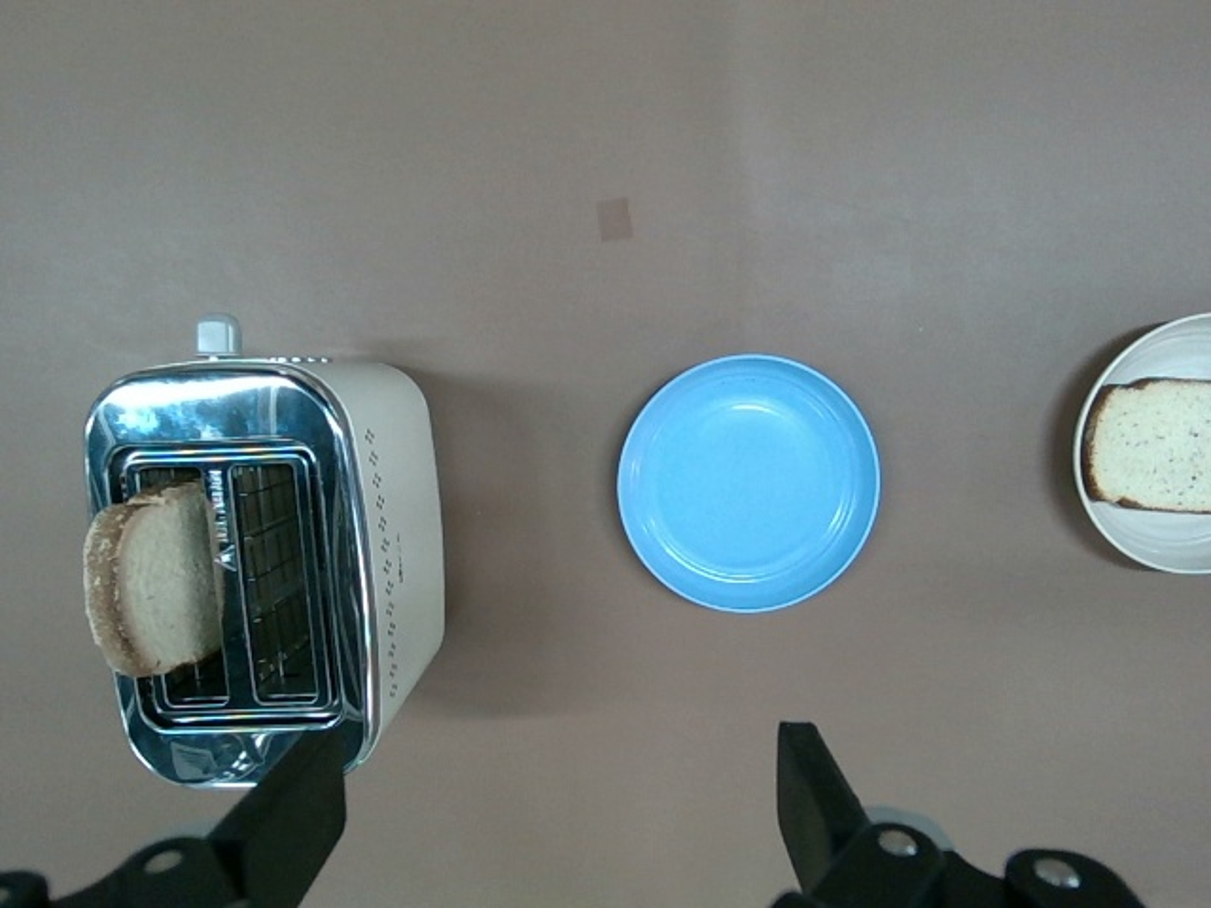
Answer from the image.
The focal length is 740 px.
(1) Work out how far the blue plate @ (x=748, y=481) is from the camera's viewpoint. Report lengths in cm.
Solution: About 57.3 cm.
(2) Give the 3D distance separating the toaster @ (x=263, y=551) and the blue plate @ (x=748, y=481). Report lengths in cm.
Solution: Somewhere around 34.4 cm.
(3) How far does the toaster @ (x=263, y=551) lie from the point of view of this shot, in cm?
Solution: The depth is 42.4 cm.
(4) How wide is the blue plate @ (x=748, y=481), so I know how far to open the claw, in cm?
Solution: 20.2 cm, roughly.
